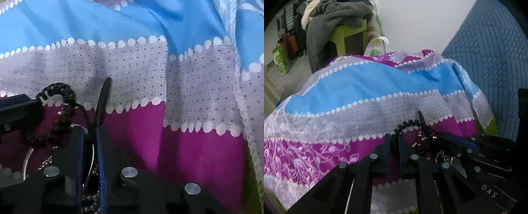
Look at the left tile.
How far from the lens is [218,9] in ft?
0.35

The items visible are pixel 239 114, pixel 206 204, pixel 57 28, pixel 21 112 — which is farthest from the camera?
pixel 57 28

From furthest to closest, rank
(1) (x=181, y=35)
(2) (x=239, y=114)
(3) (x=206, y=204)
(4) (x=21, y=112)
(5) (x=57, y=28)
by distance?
(5) (x=57, y=28) > (1) (x=181, y=35) > (4) (x=21, y=112) > (2) (x=239, y=114) > (3) (x=206, y=204)

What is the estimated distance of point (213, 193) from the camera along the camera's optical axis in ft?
0.32

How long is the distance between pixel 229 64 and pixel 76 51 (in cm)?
12.0

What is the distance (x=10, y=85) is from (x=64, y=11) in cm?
8.8

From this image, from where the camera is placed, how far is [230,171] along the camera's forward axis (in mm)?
97

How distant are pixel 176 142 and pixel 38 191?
0.09 metres

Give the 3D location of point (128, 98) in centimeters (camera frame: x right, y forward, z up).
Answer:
(-0.2, 14.4, 0.6)

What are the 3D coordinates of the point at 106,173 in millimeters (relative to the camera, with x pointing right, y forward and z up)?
(-10, 83, -29)

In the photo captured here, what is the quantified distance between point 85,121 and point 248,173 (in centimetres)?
11.5

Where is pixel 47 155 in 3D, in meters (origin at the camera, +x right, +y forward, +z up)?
(-0.060, 0.138, -0.038)

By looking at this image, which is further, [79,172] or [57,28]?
[57,28]

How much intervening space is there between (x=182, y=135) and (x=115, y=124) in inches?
1.85

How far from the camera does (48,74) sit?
165mm

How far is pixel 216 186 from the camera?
98mm

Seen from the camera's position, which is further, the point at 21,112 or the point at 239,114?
the point at 21,112

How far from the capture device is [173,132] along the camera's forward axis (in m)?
0.13

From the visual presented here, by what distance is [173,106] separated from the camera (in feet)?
0.43

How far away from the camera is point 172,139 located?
5.11 inches

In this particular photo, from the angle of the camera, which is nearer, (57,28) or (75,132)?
(75,132)

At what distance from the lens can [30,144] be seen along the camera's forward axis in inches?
5.47

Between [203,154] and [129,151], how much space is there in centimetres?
4.5
